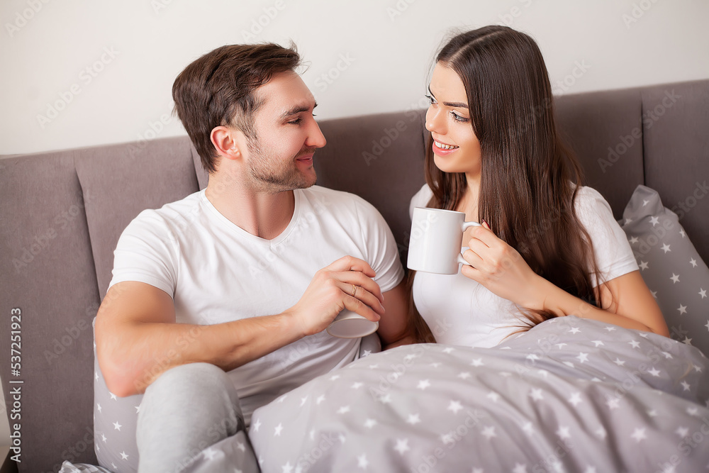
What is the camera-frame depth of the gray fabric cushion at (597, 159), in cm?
144.3
